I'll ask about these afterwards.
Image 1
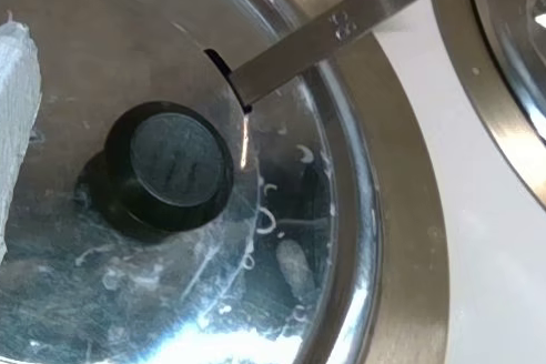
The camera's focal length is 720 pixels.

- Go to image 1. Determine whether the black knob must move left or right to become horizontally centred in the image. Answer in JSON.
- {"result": "right"}
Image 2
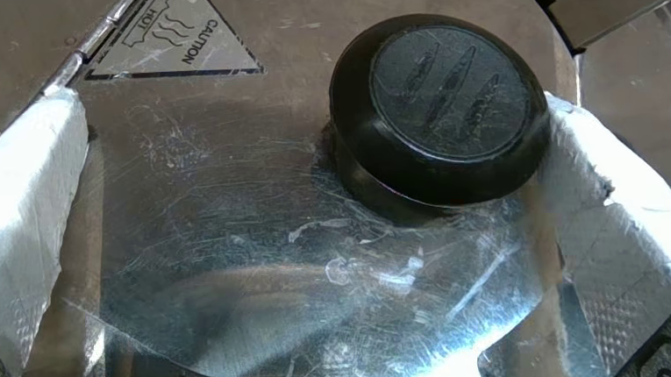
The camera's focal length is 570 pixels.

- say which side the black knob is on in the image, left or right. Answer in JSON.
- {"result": "right"}
